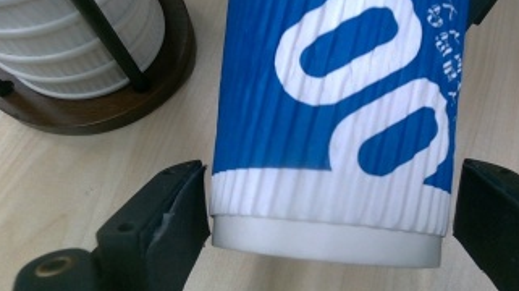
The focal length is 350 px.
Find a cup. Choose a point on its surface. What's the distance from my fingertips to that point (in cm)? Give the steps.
Where the fingertips would meet: at (327, 181), depth ≈ 11.4 cm
Cup: at (343, 46), depth ≈ 7.1 cm
Forward = object depth - fingertip depth = 7.1 - 11.4 = -4.3 cm
Right of the fingertips ≈ 0.0 cm
Down from the fingertips ≈ -3.0 cm
Distance = √(forward² + right² + down²) = √((-4.3)² + 0.0² + (-3.0)²) = 5.2 cm
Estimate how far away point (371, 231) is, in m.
0.071
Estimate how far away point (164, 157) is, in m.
0.173
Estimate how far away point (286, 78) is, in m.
0.073
